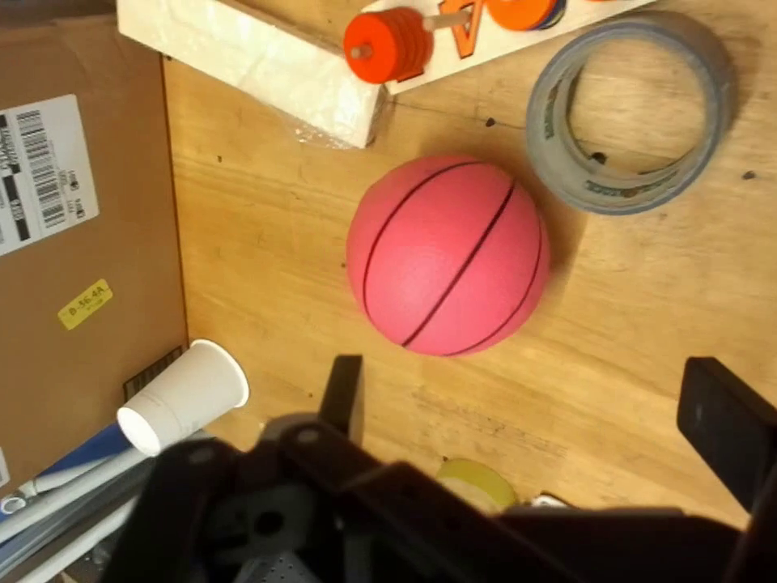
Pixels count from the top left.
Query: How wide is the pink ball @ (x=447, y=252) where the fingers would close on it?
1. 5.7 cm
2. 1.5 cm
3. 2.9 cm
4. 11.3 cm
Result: 4. 11.3 cm
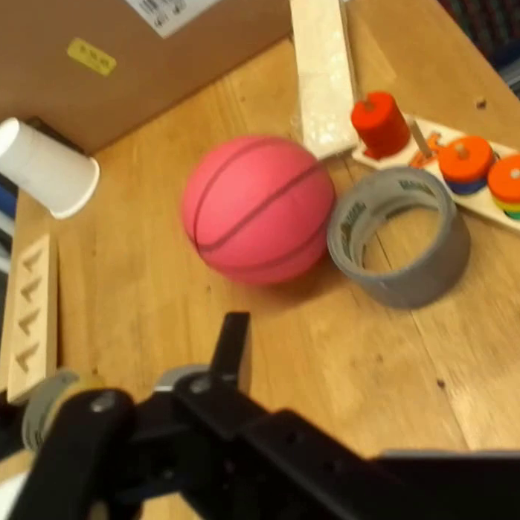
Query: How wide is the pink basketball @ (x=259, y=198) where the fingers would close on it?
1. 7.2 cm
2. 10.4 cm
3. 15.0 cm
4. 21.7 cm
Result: 2. 10.4 cm
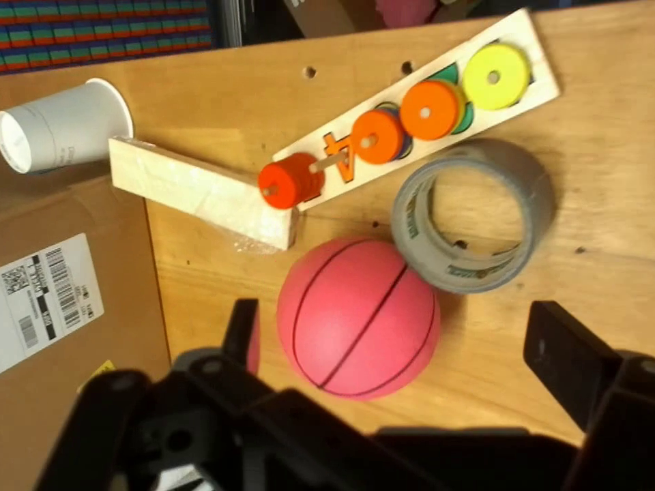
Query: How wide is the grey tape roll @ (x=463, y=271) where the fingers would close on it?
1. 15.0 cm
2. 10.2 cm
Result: 2. 10.2 cm
